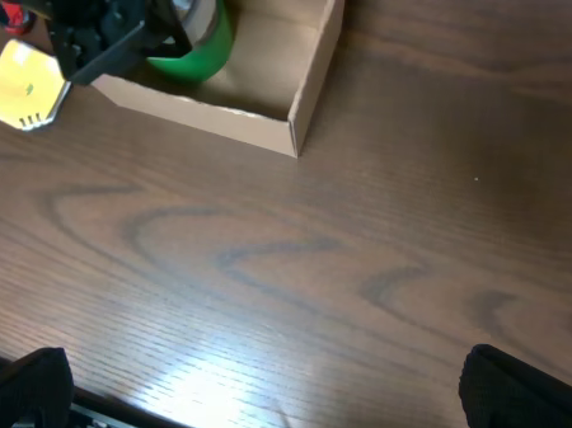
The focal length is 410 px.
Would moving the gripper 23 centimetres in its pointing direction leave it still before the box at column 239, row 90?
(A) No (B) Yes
(B)
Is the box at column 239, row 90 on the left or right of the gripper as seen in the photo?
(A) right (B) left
(B)
